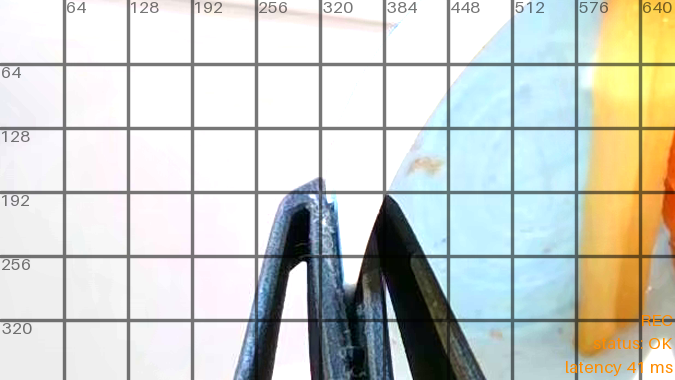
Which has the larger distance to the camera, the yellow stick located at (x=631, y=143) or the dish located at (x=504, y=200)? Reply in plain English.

The dish is farther.

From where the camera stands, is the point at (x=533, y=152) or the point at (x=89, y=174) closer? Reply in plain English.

The point at (x=533, y=152) sits closer.

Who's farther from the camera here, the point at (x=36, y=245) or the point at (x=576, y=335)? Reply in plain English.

The point at (x=36, y=245) is the more distant one.

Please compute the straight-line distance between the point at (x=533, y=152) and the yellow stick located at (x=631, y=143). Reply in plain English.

1.0in or so.

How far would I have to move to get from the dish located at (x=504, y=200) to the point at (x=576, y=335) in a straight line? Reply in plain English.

About 1.6in.

